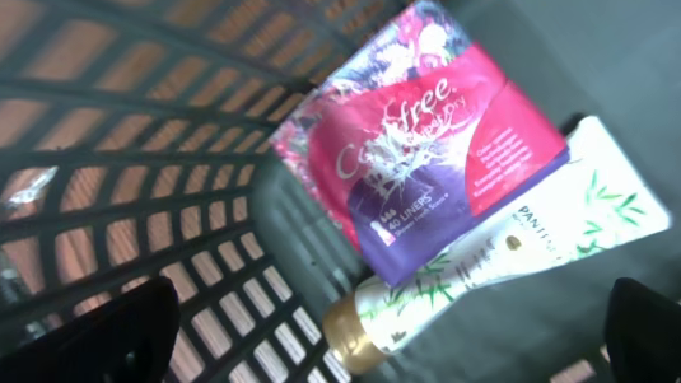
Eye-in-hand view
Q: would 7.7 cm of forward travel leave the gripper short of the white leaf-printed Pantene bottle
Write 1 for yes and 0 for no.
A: 1
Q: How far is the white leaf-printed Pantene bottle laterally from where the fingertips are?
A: Should be 12.0 cm right.
